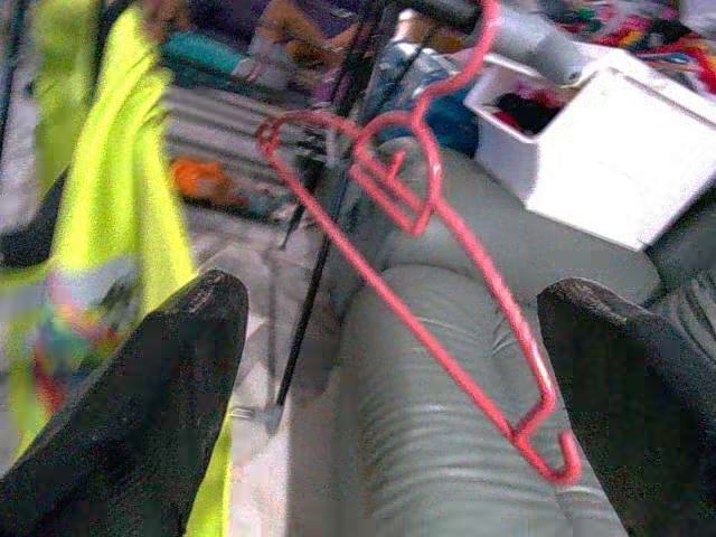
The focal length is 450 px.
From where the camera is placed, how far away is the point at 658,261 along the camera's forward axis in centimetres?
92.6

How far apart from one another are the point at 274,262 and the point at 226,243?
5.42 inches

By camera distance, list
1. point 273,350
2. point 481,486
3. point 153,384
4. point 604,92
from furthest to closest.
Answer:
point 273,350
point 604,92
point 481,486
point 153,384

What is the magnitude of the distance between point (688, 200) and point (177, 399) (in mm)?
1028

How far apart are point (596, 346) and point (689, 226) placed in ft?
3.309

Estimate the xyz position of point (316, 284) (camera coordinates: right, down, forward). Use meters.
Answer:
(-0.068, 0.033, 0.744)

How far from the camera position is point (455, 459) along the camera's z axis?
0.471 meters

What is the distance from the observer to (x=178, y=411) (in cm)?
6.9

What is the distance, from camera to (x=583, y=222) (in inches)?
35.45

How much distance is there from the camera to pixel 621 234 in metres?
0.908

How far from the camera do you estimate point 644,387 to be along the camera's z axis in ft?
0.223

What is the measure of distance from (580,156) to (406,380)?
562 millimetres

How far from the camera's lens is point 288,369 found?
0.854m

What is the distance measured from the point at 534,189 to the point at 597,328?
0.840 metres

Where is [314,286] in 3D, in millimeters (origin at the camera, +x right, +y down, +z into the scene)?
(-70, 37, 748)

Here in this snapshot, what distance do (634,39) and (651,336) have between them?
1.164m

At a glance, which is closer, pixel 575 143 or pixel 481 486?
pixel 481 486

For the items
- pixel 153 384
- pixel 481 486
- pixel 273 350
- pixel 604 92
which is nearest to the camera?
pixel 153 384

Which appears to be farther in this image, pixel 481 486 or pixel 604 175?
pixel 604 175

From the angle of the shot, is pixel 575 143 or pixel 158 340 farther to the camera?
pixel 575 143

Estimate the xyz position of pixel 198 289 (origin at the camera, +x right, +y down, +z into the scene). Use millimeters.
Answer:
(-30, 5, 86)

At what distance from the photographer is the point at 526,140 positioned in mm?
833

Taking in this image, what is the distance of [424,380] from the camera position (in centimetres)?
53.6
